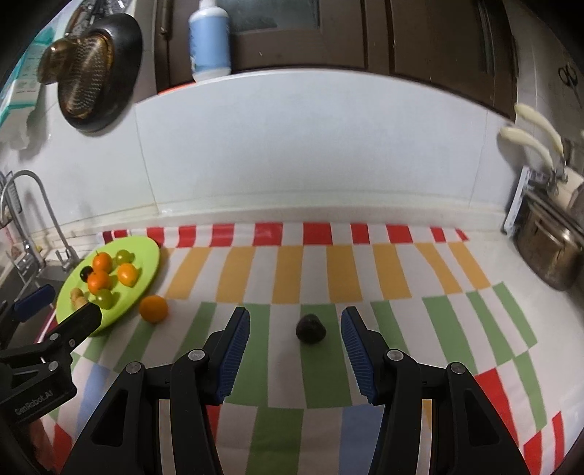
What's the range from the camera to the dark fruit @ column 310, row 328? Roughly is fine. Around 19 cm.
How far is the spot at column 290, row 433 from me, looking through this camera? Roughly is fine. Around 13 cm.
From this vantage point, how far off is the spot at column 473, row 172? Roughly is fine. Around 29 cm.
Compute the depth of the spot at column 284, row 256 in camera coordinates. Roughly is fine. Around 31 cm.
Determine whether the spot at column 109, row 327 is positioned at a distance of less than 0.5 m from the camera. Yes.
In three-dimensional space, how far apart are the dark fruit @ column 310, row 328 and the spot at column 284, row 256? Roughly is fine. Around 13 cm.
